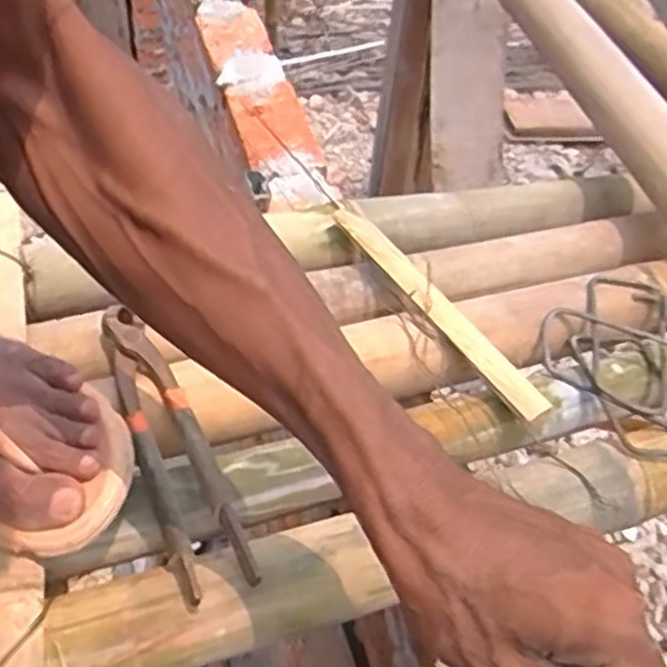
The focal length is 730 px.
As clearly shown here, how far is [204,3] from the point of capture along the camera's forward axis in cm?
95.1

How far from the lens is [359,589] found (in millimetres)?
435

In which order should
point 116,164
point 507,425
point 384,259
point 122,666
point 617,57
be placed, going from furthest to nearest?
point 617,57 → point 384,259 → point 507,425 → point 122,666 → point 116,164

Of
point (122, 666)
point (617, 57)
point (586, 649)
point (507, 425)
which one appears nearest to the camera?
point (586, 649)

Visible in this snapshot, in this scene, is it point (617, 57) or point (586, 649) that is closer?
point (586, 649)

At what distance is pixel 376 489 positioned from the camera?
27.7 centimetres

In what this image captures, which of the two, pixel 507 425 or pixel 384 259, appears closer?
pixel 507 425

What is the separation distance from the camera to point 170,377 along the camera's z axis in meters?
0.50

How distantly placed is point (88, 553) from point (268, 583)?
11.7 cm

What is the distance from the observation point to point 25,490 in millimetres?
402

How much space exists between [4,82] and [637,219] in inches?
22.31

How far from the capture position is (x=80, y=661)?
1.300 ft

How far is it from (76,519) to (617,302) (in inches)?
16.95

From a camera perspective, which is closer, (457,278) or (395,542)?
(395,542)

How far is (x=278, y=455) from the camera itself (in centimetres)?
48.9

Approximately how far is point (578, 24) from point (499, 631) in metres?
0.65

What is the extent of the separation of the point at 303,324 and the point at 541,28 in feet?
1.98

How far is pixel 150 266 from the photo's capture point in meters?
0.30

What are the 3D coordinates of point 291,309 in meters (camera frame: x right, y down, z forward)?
(-0.017, -0.009, 0.292)

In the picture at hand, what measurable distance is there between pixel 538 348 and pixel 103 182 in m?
0.37

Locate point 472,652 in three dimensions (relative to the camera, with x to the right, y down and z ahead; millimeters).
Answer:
(51, 119, 267)

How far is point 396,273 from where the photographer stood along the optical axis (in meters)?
0.56

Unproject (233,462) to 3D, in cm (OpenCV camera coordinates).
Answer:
(-6.7, 8.7, 48.4)
